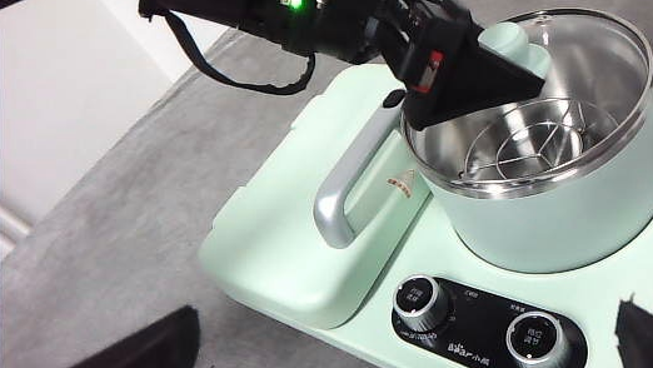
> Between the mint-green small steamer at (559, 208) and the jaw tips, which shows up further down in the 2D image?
the jaw tips
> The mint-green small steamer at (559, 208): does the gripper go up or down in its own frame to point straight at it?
down
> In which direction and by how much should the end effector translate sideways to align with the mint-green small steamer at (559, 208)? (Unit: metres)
0.086 m to the right
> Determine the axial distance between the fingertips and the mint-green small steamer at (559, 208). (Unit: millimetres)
189 mm
